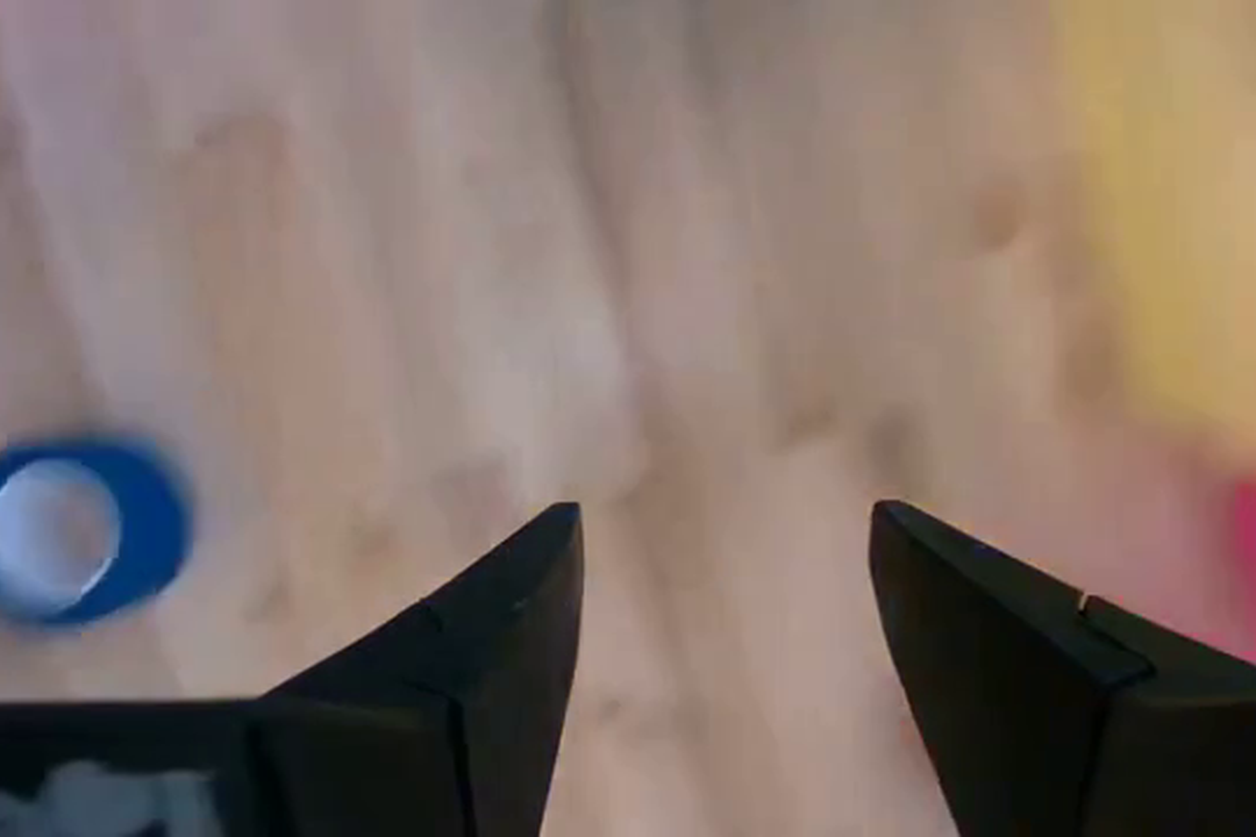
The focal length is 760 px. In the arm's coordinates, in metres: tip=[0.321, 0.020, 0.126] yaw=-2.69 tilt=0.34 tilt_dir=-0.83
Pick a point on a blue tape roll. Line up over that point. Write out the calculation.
Blue tape roll: at (68, 533)
Where the gripper would land: (749, 462)
Gap right in the picture ≈ -0.220 m
Gap up in the picture ≈ -0.023 m
Picture right, in the arm's axes = (cos(yaw), sin(yaw)) = (cos(-2.69), sin(-2.69)) = (-0.900, -0.436)
Picture up, in the arm's axes = (-sin(yaw), cos(yaw)) = (0.436, -0.900)
Move = gap right · picture right + gap up · picture up = -0.220 · (-0.900, -0.436) + (-0.023) · (0.436, -0.900) = (0.188, 0.117) m
Goal = tip + move = (0.321, 0.020) + (0.188, 0.117) = (0.509, 0.137) m
Distance to move = √(0.188² + 0.117²) = 0.221 m
Lined up before moving (within 0.02 m)? 0.221 ≥ 0.02, so no
